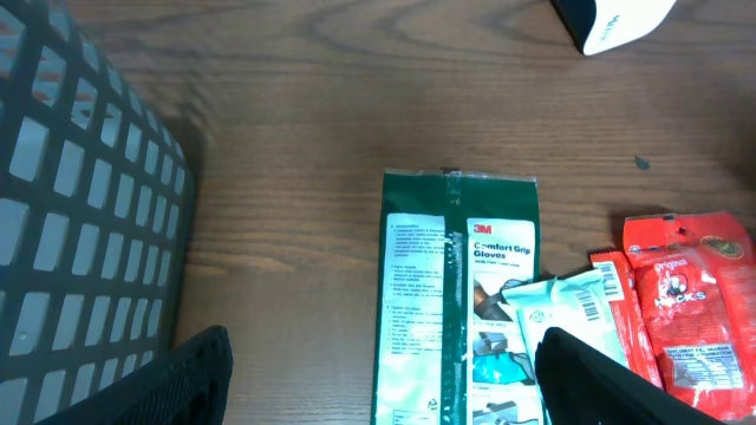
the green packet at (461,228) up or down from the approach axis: down
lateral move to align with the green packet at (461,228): 70 mm to the right
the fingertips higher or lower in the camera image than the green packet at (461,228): lower
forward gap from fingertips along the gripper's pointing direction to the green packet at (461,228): 223 mm
